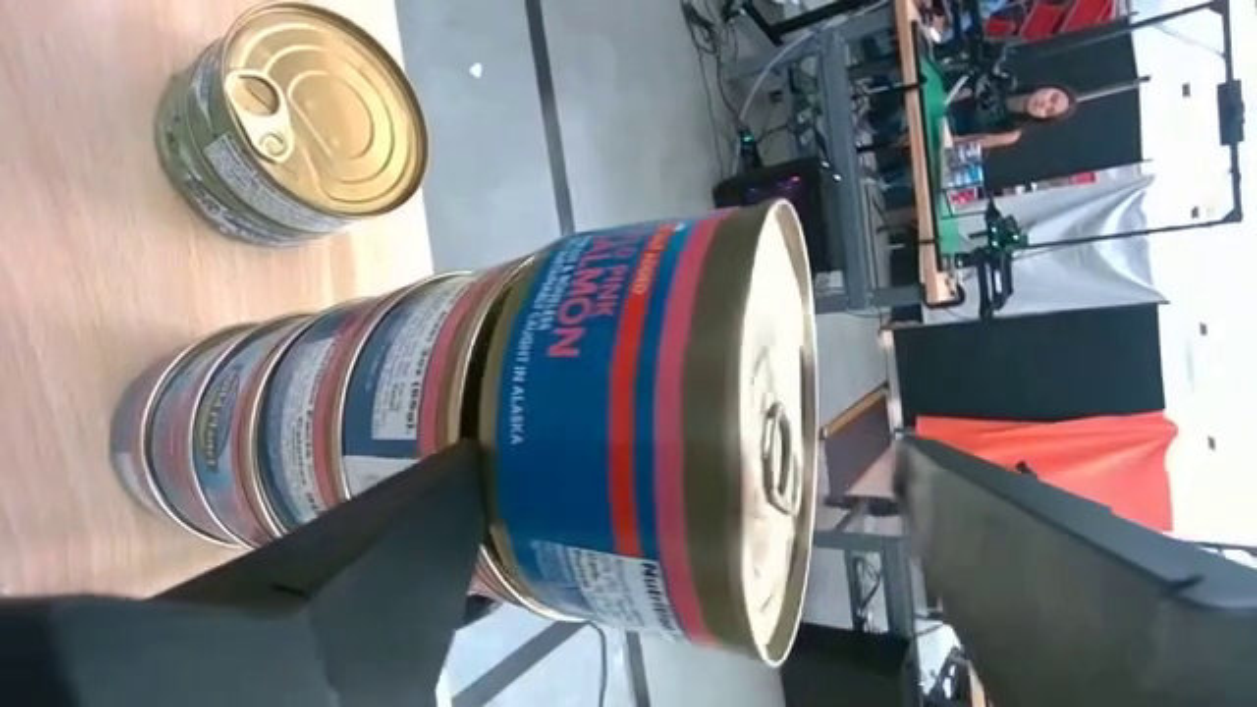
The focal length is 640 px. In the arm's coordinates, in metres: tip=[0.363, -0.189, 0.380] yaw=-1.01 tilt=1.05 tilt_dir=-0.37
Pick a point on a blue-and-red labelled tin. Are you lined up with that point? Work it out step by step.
Blue-and-red labelled tin: pixel (224, 431)
Going straight down, the gripper lands at: (168, 461)
Gap right in the image: about -0.020 m (measured parallel to the ground, though from here the point appears right of the landing spot)
Gap up in the image: about 0.008 m
Image right, in the arm's axes = (cos(yaw), sin(yaw)) = (cos(-1.01), sin(-1.01)) = (0.532, -0.847)
Image up, in the arm's axes = (-sin(yaw), cos(yaw)) = (0.847, 0.532)
Move = gap right * image right + gap up * image up = -0.020 * (0.532, -0.847) + 0.008 * (0.847, 0.532) = (-0.004, 0.021) m
New position = tip + move = (0.363, -0.189) + (-0.004, 0.021) = (0.359, -0.168) m
Length of the move = sqrt((-0.004)^2 + 0.021^2) = 0.021 m
Lined up (within 0.02 m)? 0.021 >= 0.02, so no
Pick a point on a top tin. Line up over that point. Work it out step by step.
Top tin: pixel (325, 110)
Going straight down, the gripper lands at: (168, 461)
Gap right in the image: about 0.016 m
Gap up in the image: about 0.136 m
Image right, in the arm's axes = (cos(yaw), sin(yaw)) = (cos(-1.01), sin(-1.01)) = (0.532, -0.847)
Image up, in the arm's axes = (-sin(yaw), cos(yaw)) = (0.847, 0.532)
Move = gap right * image right + gap up * image up = 0.016 * (0.532, -0.847) + 0.136 * (0.847, 0.532) = (0.124, 0.059) m
New position = tip + move = (0.363, -0.189) + (0.124, 0.059) = (0.487, -0.130) m
Length of the move = sqrt(0.124^2 + 0.059^2) = 0.137 m
Lined up before the move (within 0.02 m)? 0.137 >= 0.02, so no
